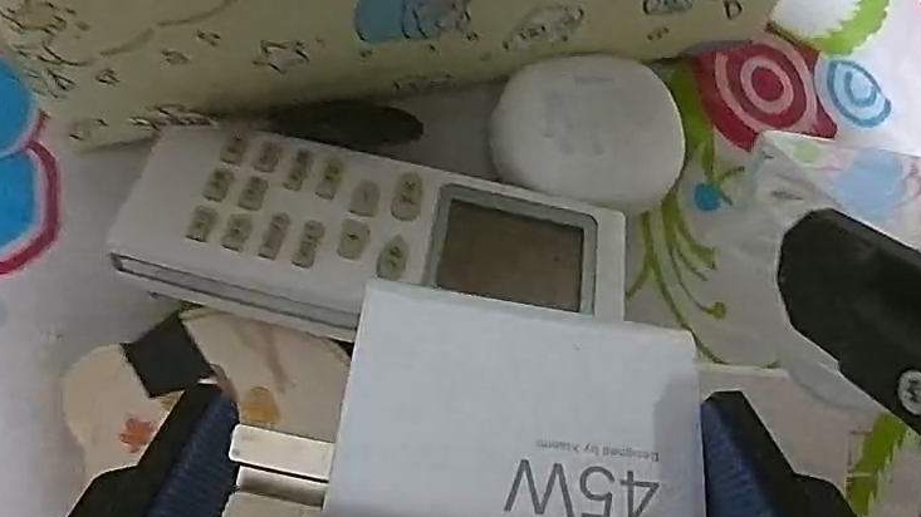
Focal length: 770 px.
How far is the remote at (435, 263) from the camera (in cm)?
18.3
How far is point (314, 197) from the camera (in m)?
0.18
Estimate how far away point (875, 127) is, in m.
0.24
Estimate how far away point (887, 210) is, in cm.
12.6
